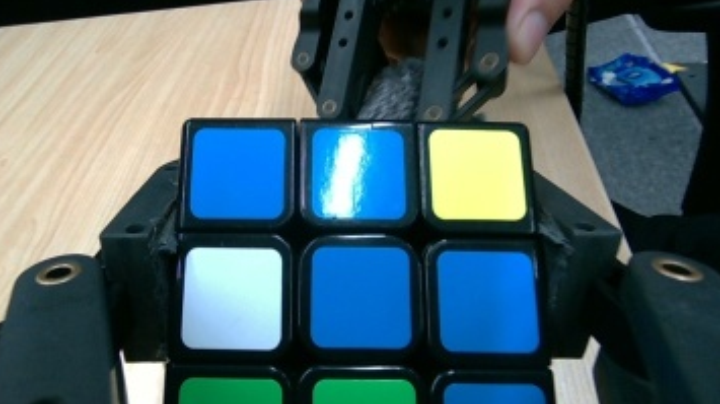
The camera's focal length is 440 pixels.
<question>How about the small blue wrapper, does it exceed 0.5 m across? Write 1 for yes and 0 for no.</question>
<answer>0</answer>
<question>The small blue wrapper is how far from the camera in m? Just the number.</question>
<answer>1.329</answer>
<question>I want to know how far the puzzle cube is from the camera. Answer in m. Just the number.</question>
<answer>0.074</answer>
